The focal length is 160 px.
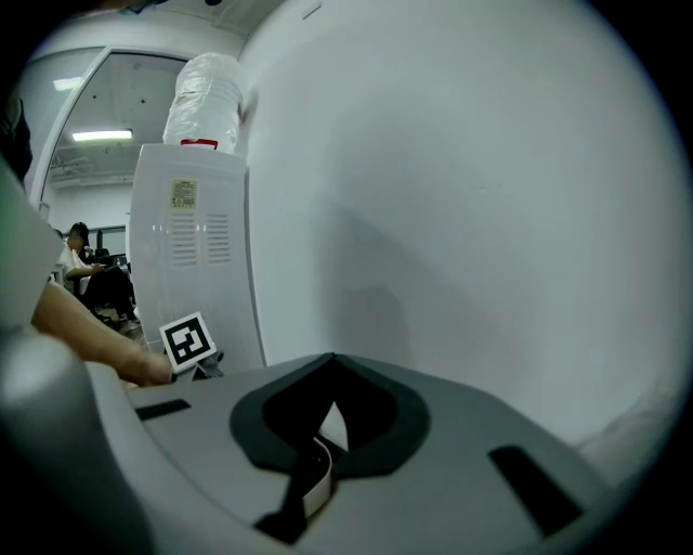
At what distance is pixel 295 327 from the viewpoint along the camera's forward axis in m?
0.299

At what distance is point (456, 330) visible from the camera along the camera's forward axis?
0.430ft

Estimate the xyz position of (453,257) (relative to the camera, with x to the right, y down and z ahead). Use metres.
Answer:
(0.098, -0.018, 0.128)

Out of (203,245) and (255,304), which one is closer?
(203,245)

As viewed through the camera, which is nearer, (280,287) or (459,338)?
(459,338)

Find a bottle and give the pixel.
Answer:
[206, 93]

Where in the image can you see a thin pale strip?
(317, 498)

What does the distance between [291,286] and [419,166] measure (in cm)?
25.7

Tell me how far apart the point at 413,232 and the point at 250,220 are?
39.0cm

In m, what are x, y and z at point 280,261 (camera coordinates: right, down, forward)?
(-0.116, -0.031, 0.300)

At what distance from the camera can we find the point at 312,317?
0.260m

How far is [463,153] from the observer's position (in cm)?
10.4

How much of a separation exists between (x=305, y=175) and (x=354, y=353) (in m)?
0.277

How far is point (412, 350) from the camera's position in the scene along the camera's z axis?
6.37 inches

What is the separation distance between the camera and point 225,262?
351 mm

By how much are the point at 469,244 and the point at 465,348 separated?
0.315 ft

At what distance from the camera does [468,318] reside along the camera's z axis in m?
0.124

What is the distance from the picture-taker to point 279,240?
0.292 m

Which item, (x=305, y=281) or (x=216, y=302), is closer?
(x=305, y=281)
